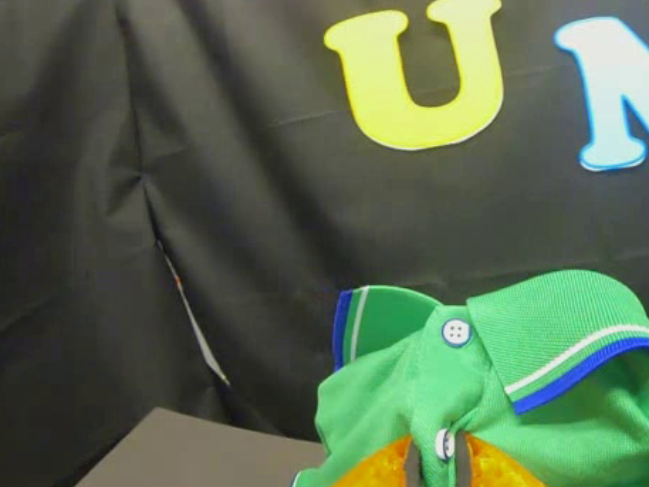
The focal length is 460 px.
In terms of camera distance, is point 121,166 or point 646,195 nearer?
point 646,195

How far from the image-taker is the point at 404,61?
2.556 ft

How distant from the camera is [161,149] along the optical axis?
946mm

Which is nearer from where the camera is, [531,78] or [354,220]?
[531,78]

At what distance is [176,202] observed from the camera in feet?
3.17

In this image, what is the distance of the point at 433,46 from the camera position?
750 millimetres

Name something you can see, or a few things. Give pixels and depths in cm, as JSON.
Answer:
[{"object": "shirt", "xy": [521, 405], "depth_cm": 12.2}]

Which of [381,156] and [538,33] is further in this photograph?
[381,156]

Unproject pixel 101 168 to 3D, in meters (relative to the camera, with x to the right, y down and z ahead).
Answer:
(-0.487, -0.179, 0.903)

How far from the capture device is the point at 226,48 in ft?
2.81

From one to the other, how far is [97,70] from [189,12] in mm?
247

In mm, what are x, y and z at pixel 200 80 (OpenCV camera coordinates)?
(-272, -376, 886)

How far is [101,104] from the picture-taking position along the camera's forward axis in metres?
0.90

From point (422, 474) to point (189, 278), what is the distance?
0.94 m

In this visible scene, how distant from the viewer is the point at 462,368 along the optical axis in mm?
142

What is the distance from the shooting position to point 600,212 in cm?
69.7

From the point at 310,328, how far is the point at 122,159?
23.19 inches

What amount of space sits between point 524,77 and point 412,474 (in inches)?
30.79
